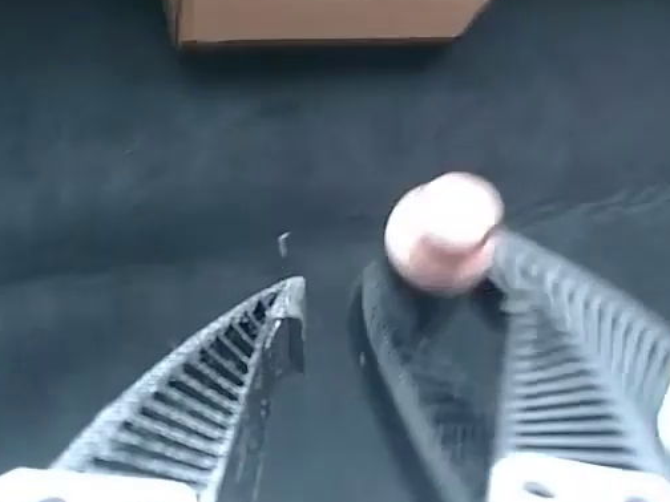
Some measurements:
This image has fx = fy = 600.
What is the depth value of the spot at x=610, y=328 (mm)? 126 mm
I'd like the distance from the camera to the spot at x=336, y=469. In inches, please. 9.0 in
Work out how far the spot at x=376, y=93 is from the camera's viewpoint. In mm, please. 284 mm
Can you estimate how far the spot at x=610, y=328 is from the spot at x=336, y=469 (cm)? 13.3 cm
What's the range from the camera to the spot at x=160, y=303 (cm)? 22.5 cm
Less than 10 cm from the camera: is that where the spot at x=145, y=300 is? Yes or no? no
